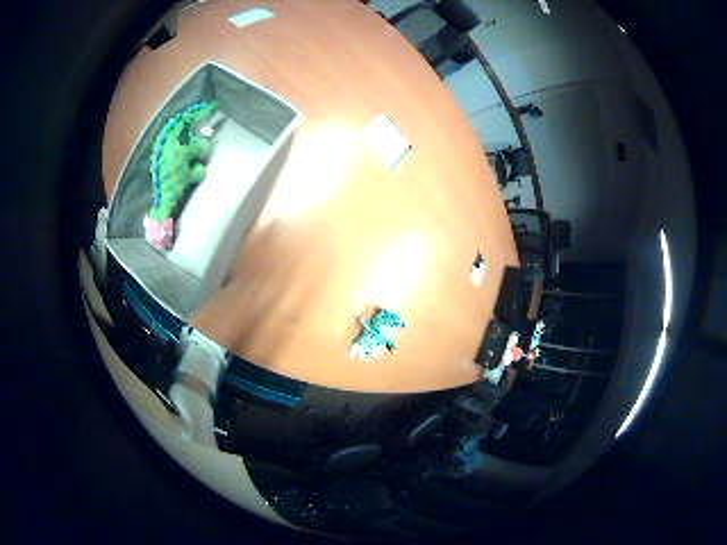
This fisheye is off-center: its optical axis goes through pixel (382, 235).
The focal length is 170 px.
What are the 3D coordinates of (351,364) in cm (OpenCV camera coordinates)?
(-9.6, 38.9, 40.9)

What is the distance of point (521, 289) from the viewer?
4.002 feet

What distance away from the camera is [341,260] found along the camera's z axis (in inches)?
16.41

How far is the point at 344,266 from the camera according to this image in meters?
0.42

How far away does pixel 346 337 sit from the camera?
1.347 feet

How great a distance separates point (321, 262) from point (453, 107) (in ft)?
3.45

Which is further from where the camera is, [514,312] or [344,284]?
[514,312]

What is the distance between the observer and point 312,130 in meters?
0.37

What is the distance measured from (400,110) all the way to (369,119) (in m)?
0.17

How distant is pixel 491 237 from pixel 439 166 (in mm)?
653

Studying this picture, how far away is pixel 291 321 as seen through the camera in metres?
0.33

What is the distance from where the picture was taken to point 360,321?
433 mm

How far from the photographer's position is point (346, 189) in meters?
0.43

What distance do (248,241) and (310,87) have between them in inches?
17.35

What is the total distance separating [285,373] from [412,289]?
45.9cm

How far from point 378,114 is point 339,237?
420 millimetres

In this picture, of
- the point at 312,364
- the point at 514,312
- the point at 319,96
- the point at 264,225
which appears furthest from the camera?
the point at 514,312

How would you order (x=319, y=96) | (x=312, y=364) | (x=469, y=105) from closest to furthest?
(x=312, y=364) < (x=319, y=96) < (x=469, y=105)

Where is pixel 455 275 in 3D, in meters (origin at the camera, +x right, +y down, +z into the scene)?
(0.325, 0.202, 0.720)

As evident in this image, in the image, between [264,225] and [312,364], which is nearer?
[264,225]

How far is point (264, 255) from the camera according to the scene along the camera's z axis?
0.31 meters

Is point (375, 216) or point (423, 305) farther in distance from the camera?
point (423, 305)

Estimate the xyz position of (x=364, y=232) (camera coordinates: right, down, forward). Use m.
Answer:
(-0.052, 0.003, 0.458)
